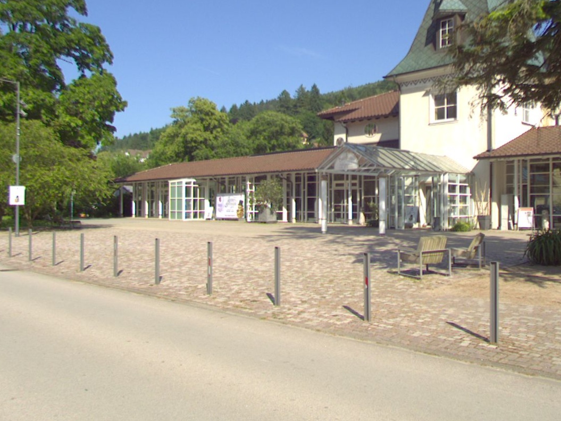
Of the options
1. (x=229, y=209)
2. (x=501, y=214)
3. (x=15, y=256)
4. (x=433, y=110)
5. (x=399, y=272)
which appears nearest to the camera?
(x=399, y=272)

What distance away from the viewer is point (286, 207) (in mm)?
35438

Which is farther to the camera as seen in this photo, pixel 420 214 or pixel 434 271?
pixel 420 214

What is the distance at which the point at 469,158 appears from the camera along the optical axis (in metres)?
25.1

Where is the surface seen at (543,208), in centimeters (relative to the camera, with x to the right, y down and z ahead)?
(1235, -9, 2403)

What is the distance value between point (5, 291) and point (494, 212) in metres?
20.7

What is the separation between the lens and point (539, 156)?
72.3 ft

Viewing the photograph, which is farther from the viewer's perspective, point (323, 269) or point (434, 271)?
point (323, 269)

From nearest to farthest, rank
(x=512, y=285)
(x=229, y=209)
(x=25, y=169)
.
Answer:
(x=512, y=285) < (x=25, y=169) < (x=229, y=209)

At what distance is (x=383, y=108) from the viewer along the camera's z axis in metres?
36.0

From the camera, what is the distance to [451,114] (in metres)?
31.5

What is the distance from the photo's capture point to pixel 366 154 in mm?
20774

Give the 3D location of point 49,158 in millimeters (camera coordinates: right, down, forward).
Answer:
(-12509, -2770, 29900)

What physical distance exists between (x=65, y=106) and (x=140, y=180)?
9.16m

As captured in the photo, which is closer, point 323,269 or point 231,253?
point 323,269

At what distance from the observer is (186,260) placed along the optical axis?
14652 millimetres

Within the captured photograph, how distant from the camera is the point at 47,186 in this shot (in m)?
27.8

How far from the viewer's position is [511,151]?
2284 centimetres

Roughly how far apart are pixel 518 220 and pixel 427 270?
14.2 m

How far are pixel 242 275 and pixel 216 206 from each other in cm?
2926

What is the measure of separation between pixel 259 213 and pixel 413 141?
11.0 m

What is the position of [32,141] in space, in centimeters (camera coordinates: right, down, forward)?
(-1267, -344, 2822)

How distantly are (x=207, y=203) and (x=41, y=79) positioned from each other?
15833 mm
